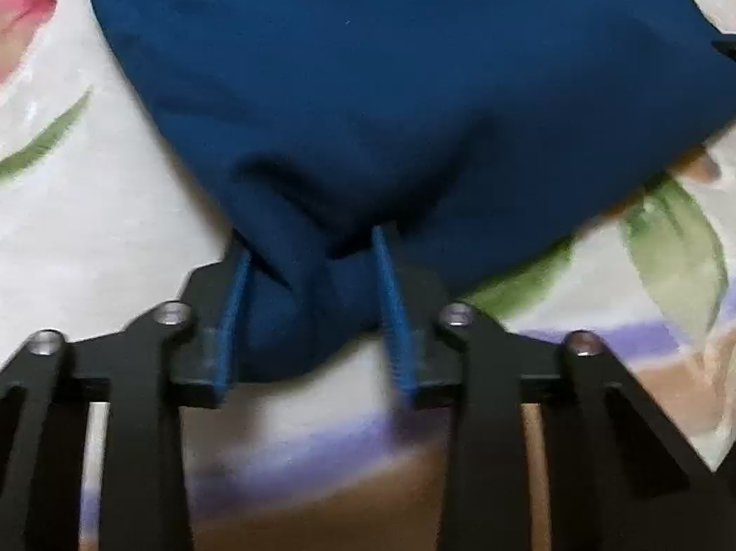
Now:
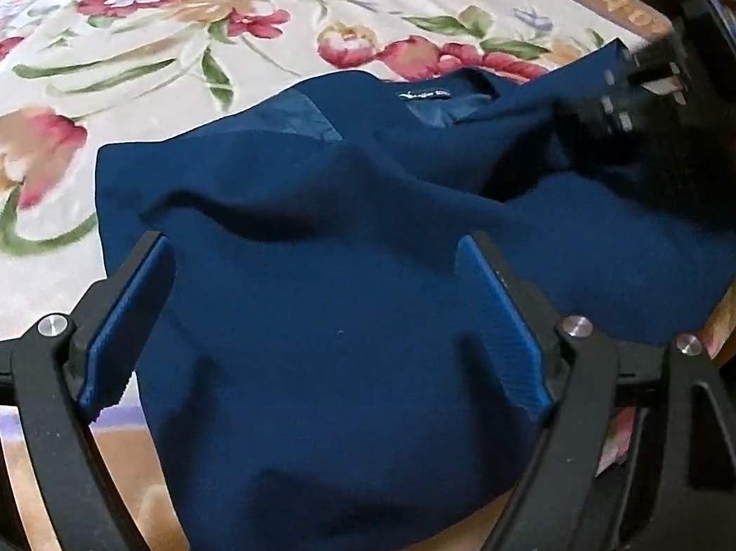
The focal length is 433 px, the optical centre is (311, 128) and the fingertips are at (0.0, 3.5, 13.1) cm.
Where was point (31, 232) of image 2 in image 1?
out of view
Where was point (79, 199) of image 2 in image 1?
[37, 98]
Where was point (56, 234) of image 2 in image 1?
[0, 155]
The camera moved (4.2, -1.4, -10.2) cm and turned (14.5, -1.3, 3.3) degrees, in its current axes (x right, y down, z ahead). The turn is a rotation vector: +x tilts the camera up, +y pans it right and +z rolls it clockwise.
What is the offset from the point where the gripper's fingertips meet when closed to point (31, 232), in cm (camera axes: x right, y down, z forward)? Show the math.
Match in image 1: out of view, so can't triangulate
Depth ~ 24.7 cm
Right of the camera ~ -19.3 cm
Down from the camera ~ 7.2 cm
From the fingertips = (right, down, depth) - fingertips = (-19.3, 7.2, 24.7) - (0.0, 3.5, 13.1) = (-19.3, 3.7, 11.6) cm
Between the fingers? no
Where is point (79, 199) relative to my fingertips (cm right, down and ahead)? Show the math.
Match in image 1: (37, 98)
Lens distortion: large, but it has little effect on this depth
Corrected for the turn = (37, 98) rotated by (-14.5, 1.3, -3.3) degrees = (47, 224)
Shift in x = 47 - 79 = -32 px
Pixels from centre = 47 - 311 = -264 px
Depth = (focal length * move right - pixels from centre * move ahead) / shift = (433 * 4.2 - (-264) * (-10.2)) / (-32) = (1818.6 - 2692.8) / (-32) = -874.2 / (-32) = 27.3 cm
Right of the camera ~ -16.4 cm
Down from the camera ~ 5.0 cm
From the fingertips = (right, down, depth) - fingertips = (-16.4, 5.0, 27.3) - (0.0, 3.5, 13.1) = (-16.4, 1.5, 14.2) cm
Between the fingers? no
